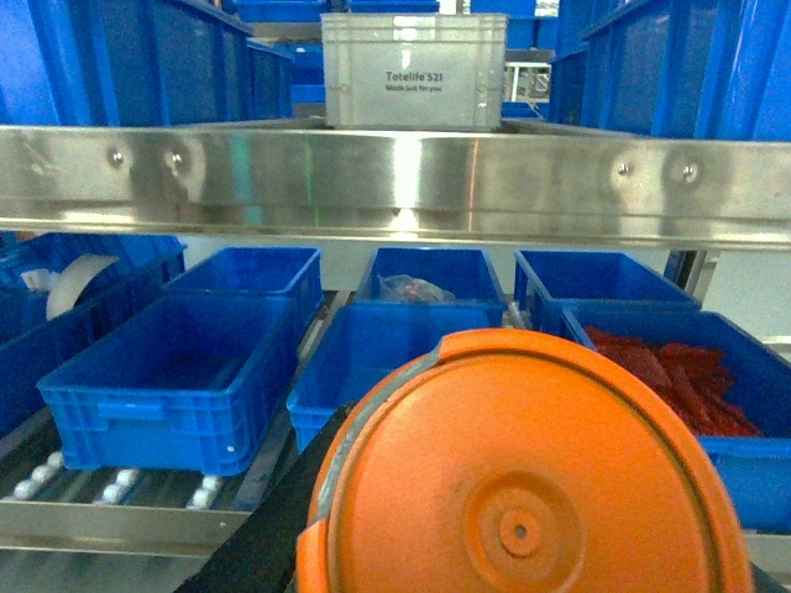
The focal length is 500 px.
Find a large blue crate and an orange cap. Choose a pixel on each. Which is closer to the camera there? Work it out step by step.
Large blue crate: pixel (613, 283), depth ≈ 153.6 cm
Orange cap: pixel (509, 463), depth ≈ 7.3 cm
Compare the depths: 7.3 < 153.6
Closer to the camera: orange cap
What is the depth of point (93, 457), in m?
0.820
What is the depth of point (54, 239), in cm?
111.8
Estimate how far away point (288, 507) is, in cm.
6.9
